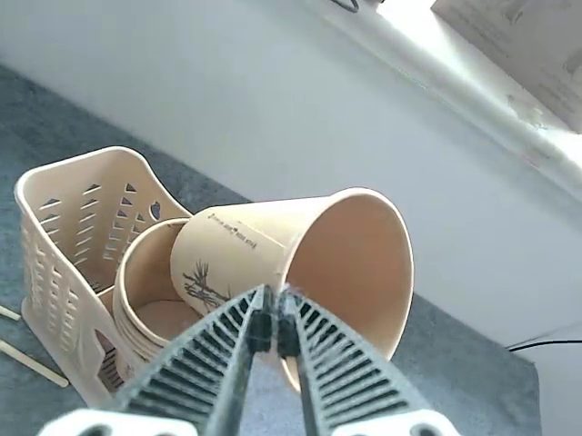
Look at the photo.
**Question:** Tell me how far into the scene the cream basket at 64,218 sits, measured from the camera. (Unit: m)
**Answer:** 0.27m

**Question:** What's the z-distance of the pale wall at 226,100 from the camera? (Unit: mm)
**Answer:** 420mm

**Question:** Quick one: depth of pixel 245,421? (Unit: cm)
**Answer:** 36cm

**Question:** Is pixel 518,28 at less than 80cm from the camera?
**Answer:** yes

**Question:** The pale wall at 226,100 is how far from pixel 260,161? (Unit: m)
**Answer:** 0.08m

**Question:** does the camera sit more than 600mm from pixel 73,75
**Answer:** no

